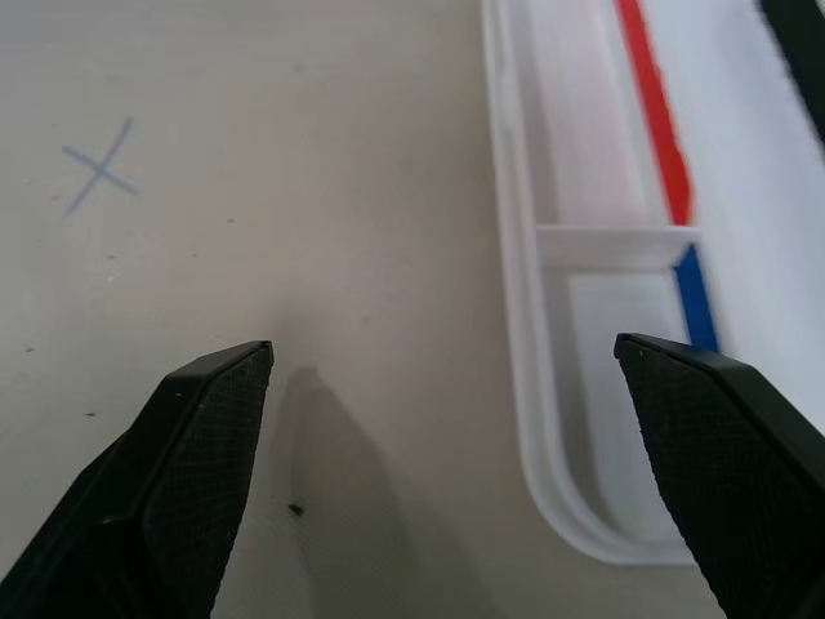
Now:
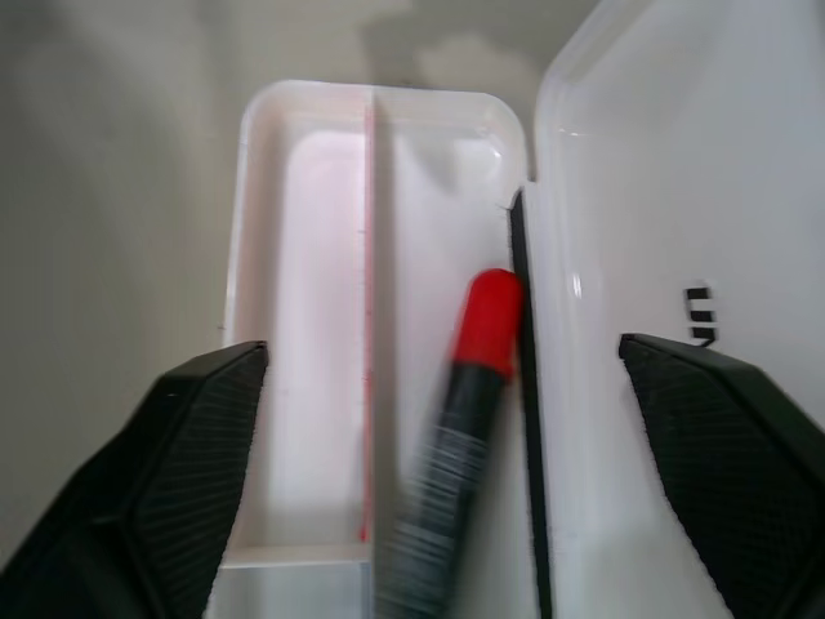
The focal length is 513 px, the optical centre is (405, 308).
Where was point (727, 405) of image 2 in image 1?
on the gripper
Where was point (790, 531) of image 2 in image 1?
on the gripper
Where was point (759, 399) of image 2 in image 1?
on the gripper
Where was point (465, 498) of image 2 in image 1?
moved
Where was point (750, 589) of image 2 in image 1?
on the gripper
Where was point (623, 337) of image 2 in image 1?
on the gripper
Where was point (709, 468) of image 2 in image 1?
on the gripper
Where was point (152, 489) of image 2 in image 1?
on the gripper
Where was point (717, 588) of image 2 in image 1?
on the gripper
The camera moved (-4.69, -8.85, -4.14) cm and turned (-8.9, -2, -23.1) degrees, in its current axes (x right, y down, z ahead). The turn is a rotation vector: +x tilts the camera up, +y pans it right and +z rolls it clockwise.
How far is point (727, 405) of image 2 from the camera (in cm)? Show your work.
In image 1: it moves with the camera, so can't triangulate
Depth ~ 7.0 cm
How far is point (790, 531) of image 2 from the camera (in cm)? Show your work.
In image 1: it moves with the camera, so can't triangulate
Depth ~ 6.1 cm
